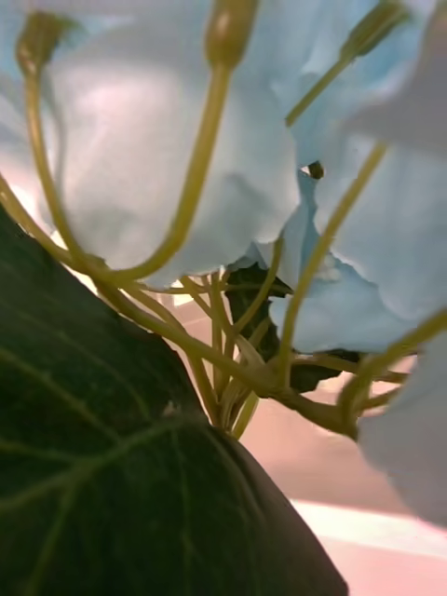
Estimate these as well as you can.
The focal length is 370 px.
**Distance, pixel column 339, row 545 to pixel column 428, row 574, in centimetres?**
5.5cm.

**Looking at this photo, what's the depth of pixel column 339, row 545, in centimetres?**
24.9cm.

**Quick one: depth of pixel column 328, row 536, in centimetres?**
25.0cm.

